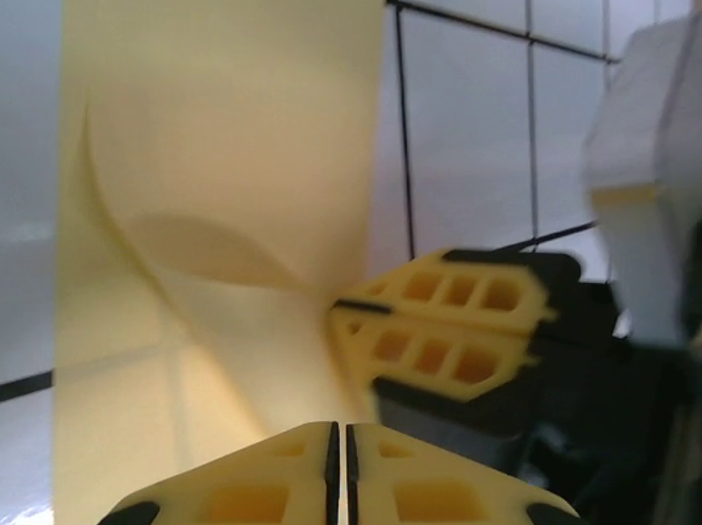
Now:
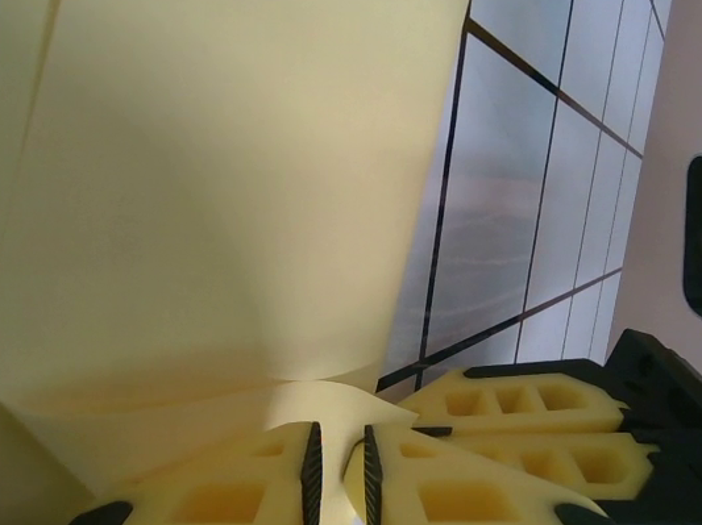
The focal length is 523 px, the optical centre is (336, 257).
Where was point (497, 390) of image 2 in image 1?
[457, 276]
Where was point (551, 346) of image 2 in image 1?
[587, 272]
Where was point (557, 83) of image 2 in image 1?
[527, 31]
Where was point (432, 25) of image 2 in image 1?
[361, 12]
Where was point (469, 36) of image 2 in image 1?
[403, 12]
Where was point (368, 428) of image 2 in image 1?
on the gripper
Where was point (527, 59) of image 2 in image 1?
[479, 18]
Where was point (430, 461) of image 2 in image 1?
on the gripper
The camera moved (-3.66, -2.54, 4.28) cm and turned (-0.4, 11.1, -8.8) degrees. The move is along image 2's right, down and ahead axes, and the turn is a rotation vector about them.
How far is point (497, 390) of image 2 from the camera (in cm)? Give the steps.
In image 1: (457, 276)
Lens distortion: small
Without the rotation = (457, 276) rotated by (0.4, -11.1, 8.8) degrees = (350, 282)
Disparity in x = 350 - 497 = -147 px
Pixels from centre = 350 - 336 = 14 px
Depth = (focal length * move right - pixels from centre * move ahead) / disparity = (523 * (-3.66) - 14 * 4.28) / (-147) = (-1914.18 - 59.92) / (-147) = -1974.1 / (-147) = 13.4 cm
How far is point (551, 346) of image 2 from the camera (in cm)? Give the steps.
In image 1: (587, 272)
Lens distortion: small
Without the rotation = (587, 272) rotated by (0.4, -11.1, 8.8) degrees = (467, 296)
Disparity in x = 467 - 551 = -84 px
Pixels from centre = 467 - 336 = 131 px
Depth = (focal length * move right - pixels from centre * move ahead) / disparity = (523 * (-3.66) - 131 * 4.28) / (-84) = (-1914.18 - 560.68) / (-84) = -2474.86 / (-84) = 29.5 cm
